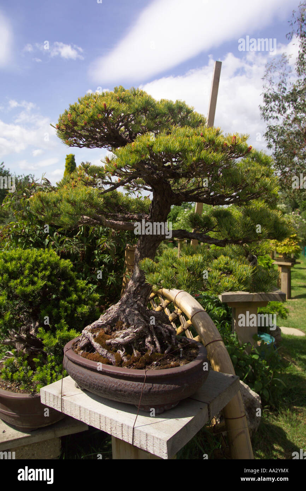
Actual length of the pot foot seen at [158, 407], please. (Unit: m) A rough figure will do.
0.12 metres
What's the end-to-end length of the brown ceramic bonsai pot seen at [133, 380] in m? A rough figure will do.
0.39 metres
